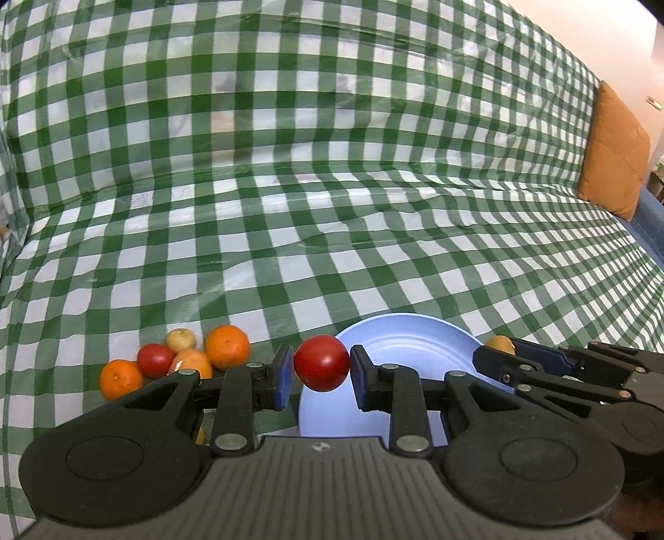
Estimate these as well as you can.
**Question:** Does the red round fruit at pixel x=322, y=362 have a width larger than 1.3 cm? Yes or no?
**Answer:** yes

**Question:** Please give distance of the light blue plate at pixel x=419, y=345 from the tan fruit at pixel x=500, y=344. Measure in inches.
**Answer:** 4.2 in

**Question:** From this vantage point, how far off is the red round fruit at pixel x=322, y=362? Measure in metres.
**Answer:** 0.136 m

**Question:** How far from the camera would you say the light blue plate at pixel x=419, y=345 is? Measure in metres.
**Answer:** 0.277 m

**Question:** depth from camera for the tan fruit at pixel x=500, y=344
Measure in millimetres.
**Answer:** 176 mm

